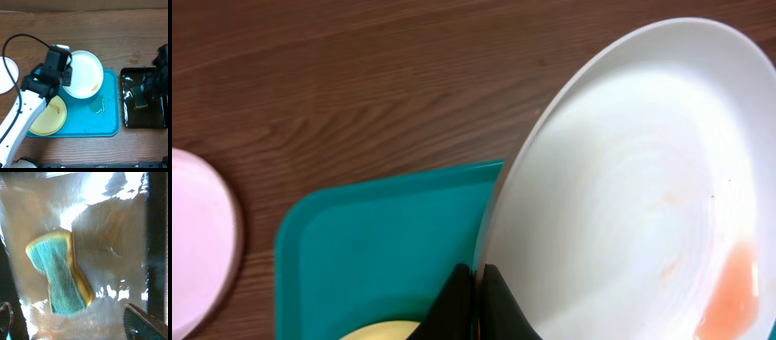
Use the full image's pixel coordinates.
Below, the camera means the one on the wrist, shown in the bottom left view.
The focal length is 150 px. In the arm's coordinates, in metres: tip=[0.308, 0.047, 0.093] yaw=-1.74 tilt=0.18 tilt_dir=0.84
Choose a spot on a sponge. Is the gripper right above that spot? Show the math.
Sponge: pixel (58, 277)
Going straight down, the gripper lands at: (78, 257)
Offset right in the image: about -0.020 m
Offset up in the image: about -0.017 m
Image right, in the arm's axes = (cos(yaw), sin(yaw)) = (cos(-1.74), sin(-1.74)) = (-0.168, -0.986)
Image up, in the arm's axes = (-sin(yaw), cos(yaw)) = (0.986, -0.168)
Move = offset right * image right + offset up * image up = -0.020 * (-0.168, -0.986) + (-0.017) * (0.986, -0.168) = (-0.013, 0.023) m
New position = tip + move = (0.308, 0.047) + (-0.013, 0.023) = (0.295, 0.070) m
Distance to move = sqrt((-0.013)^2 + 0.023^2) = 0.026 m
Lined up (within 0.02 m)? 0.026 >= 0.02, so no
